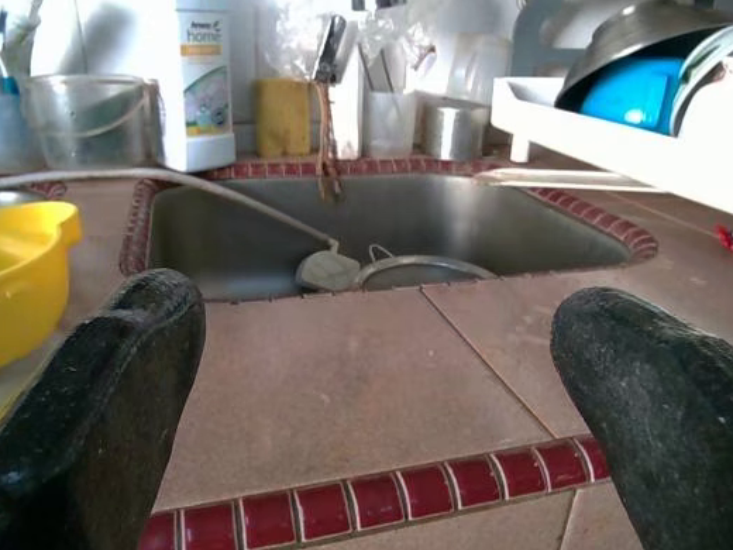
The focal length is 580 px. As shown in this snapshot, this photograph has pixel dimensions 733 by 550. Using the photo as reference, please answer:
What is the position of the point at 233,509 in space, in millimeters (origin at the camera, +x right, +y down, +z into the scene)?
(-47, 83, 200)

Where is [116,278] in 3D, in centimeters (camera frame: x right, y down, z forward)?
(-16.1, 0.2, 35.8)

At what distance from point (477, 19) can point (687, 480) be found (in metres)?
0.76

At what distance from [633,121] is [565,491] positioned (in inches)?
20.83

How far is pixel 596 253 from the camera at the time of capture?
523 mm

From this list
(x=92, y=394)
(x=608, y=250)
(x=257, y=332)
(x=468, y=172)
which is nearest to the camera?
(x=92, y=394)

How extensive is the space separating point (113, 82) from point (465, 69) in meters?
0.41

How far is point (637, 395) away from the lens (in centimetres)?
8.0

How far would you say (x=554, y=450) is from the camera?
236 millimetres

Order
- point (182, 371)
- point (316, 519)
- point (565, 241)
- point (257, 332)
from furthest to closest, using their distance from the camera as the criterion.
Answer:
point (565, 241) → point (257, 332) → point (316, 519) → point (182, 371)

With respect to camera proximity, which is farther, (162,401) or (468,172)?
(468,172)

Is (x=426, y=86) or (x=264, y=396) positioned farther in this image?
(x=426, y=86)

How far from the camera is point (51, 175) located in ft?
1.78

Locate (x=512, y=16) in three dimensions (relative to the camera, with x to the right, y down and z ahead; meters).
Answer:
(0.193, -0.344, 0.747)

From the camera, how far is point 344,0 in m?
0.57

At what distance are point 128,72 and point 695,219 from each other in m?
0.61

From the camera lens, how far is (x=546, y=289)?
37.2 cm

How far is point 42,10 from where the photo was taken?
0.58 m

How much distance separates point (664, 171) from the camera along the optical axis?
0.45 m

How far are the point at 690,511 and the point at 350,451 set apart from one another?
0.17 m

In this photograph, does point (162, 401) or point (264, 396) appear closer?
point (162, 401)

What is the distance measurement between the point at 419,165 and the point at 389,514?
0.55 metres

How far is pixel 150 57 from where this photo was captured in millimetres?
574
